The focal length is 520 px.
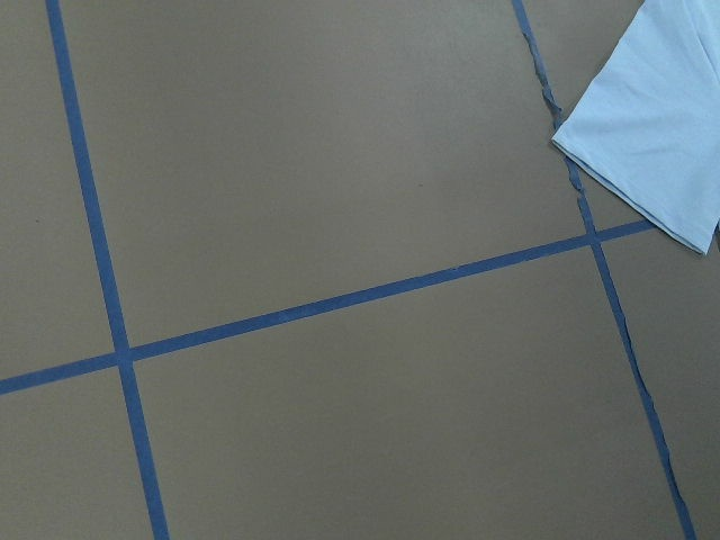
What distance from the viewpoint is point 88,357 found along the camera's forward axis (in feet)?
1.24

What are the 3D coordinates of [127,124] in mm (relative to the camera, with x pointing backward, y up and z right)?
(-412, 117, -183)

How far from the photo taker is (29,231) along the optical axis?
38.6cm

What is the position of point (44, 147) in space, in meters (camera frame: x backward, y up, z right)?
(-0.398, 0.096, -0.241)

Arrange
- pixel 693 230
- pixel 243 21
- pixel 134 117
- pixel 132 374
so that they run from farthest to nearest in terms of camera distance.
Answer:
1. pixel 693 230
2. pixel 243 21
3. pixel 134 117
4. pixel 132 374

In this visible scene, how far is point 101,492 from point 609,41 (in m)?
0.58

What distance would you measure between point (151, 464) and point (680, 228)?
49.0cm

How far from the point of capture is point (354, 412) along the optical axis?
405 millimetres

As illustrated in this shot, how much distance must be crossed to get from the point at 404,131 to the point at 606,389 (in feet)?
0.92

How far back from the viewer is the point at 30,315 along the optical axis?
1.237ft

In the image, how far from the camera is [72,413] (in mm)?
371

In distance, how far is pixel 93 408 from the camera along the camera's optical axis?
1.228ft

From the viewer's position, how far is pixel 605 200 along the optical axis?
475mm

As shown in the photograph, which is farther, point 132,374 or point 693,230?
point 693,230

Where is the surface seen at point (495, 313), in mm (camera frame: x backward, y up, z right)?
(-438, -34, 113)

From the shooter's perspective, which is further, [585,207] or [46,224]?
[585,207]

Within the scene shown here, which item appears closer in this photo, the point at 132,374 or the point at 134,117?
the point at 132,374

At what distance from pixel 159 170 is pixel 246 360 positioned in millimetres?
164

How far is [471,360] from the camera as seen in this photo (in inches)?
16.87

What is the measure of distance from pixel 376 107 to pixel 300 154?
0.08 meters

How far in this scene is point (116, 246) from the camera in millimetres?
395

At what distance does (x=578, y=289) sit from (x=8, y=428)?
1.492 feet

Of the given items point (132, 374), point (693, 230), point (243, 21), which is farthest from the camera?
point (693, 230)
